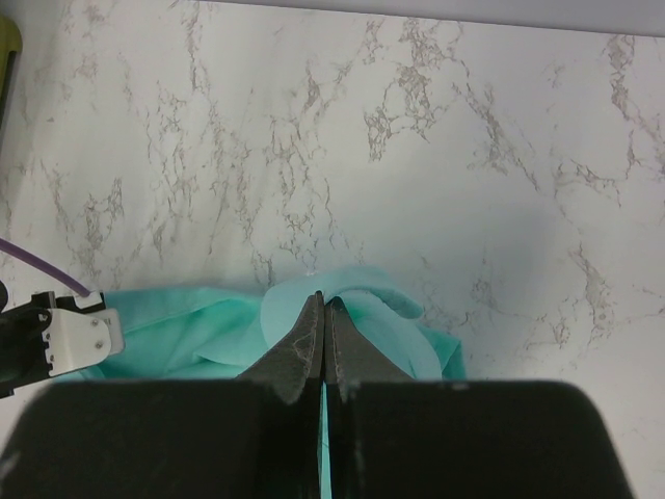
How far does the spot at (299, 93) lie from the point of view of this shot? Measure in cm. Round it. 41
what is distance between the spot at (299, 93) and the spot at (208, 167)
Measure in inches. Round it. 5
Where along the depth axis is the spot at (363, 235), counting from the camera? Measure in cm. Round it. 38
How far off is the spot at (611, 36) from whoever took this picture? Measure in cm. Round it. 32
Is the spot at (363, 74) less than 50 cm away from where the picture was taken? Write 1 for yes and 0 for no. 1
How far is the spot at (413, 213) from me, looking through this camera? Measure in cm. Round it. 37
